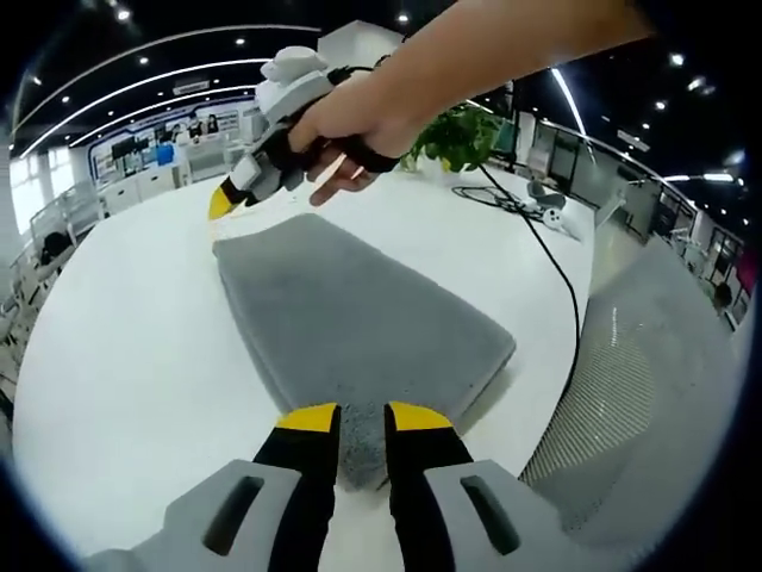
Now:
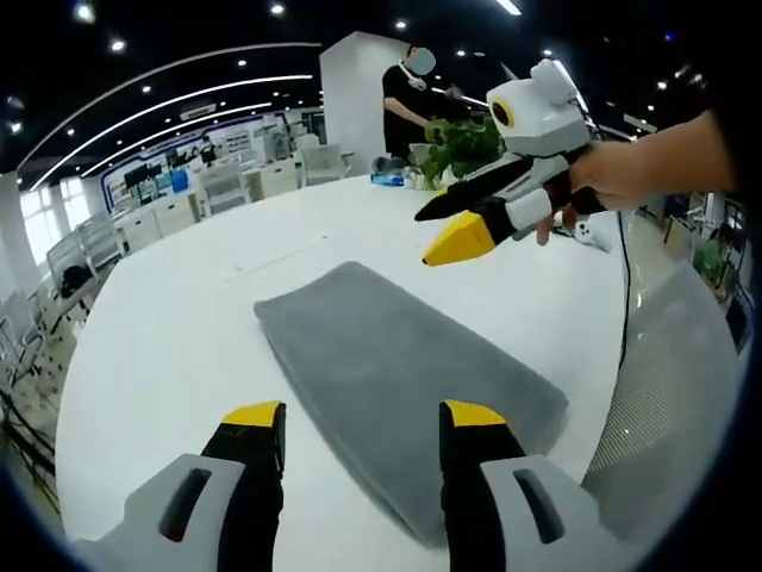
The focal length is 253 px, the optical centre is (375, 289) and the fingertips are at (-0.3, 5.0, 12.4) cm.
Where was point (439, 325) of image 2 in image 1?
[387, 267]
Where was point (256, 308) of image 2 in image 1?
[215, 247]
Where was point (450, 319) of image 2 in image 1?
[399, 263]
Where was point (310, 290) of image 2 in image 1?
[268, 235]
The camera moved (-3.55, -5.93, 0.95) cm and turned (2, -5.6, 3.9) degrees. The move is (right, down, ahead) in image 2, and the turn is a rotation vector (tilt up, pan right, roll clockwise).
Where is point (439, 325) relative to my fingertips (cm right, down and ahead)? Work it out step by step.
Match in image 1: (387, 267)
Lens distortion: small
Without the rotation = (387, 267) rotated by (-2, 5.6, -3.9) degrees = (411, 274)
Parallax in y = 274 - 325 = -51 px
Pixels from centre = 274 - 289 = -15 px
Depth = (focal length * move down - pixels from centre * move ahead) / parallax = (253 * (-5.93) - (-15) * 0.95) / (-51) = (-1500.29 - (-14.25)) / (-51) = -1486.04 / (-51) = 29.1 cm
Right of the camera ~ 7.7 cm
Down from the camera ~ 4.4 cm
Offset = (right, down, depth) - fingertips = (7.7, 4.4, 29.1) - (-0.3, 5.0, 12.4) = (8.0, -0.6, 16.7) cm
Between the fingers? no
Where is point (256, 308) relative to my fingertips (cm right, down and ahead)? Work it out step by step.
Match in image 1: (215, 247)
Lens distortion: too large to triangulate
Estimated depth ~ 33.1 cm
Right of the camera ~ -16.8 cm
Down from the camera ~ 2.7 cm
Offset = (right, down, depth) - fingertips = (-16.8, 2.7, 33.1) - (-0.3, 5.0, 12.4) = (-16.5, -2.3, 20.7) cm
Between the fingers? no
